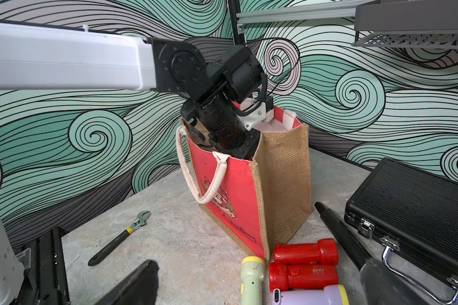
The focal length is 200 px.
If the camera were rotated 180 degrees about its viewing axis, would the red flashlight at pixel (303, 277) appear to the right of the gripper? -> No.
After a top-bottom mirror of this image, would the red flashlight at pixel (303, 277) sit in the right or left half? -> Right.
